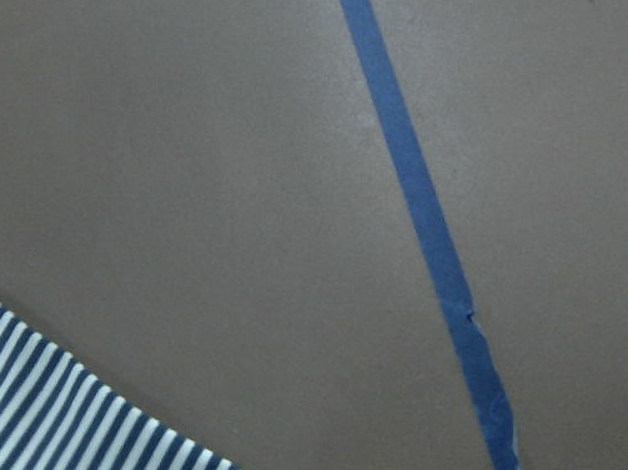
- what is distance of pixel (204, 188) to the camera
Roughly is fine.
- Around 20 cm.
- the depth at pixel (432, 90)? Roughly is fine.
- It's roughly 20 cm from the lens.
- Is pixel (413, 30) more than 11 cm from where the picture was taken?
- yes
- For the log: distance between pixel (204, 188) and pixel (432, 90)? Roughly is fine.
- The distance is about 9 cm.
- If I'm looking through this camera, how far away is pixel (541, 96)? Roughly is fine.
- 19 cm from the camera.
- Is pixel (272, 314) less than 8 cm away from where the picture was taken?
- no
